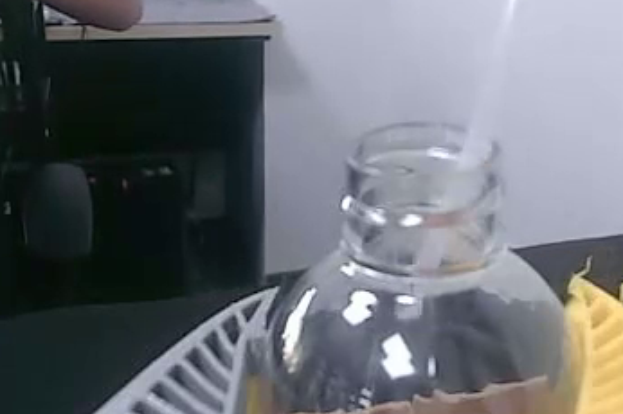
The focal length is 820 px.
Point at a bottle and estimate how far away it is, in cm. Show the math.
Position in the image: (422, 342)
Endpoints: (261, 363), (571, 363)
Span in pixels = 571 − 261 = 310 px
Real span ≈ 4.2 cm
Distance from the camera = focal length × real span ÷ span in pixels = 820 × 4.2 ÷ 310 = 11.1 cm
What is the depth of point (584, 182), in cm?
120.7
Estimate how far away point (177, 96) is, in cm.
182.5
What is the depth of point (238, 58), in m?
1.832
